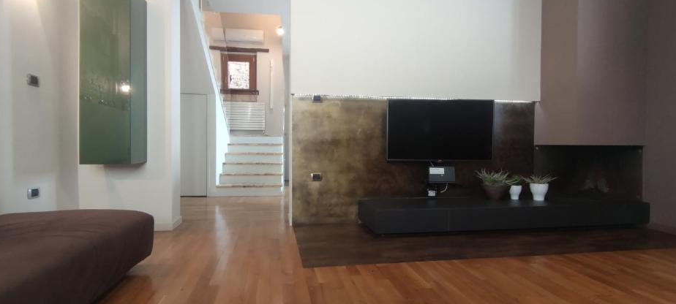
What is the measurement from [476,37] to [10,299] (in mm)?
4441

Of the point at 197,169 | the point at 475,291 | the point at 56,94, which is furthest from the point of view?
the point at 197,169

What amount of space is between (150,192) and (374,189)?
2472mm

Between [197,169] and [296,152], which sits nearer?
[296,152]

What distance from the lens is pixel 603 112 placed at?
3734mm

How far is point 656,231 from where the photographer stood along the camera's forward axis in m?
3.72

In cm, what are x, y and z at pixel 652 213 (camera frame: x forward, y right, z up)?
(384, 352, -69)

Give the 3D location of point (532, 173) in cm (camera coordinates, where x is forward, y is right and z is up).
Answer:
(427, 244, -27)

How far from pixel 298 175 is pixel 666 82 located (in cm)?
409

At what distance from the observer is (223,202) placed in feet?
18.2

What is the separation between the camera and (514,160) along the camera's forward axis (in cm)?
424

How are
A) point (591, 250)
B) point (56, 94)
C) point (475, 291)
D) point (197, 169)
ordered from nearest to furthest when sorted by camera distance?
point (475, 291) → point (591, 250) → point (56, 94) → point (197, 169)

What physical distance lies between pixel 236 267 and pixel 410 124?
236cm

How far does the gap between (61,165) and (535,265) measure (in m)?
4.75

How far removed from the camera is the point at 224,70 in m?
8.22

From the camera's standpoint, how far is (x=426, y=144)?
385 centimetres

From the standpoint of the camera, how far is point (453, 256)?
280cm

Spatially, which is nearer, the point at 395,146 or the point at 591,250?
the point at 591,250

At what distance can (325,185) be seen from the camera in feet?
12.7

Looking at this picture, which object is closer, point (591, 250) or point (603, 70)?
point (591, 250)

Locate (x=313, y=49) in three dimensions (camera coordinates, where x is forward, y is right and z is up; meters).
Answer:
(3.74, -0.28, 1.15)

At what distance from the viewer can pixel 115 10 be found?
3.11 meters

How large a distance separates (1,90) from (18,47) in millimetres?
465
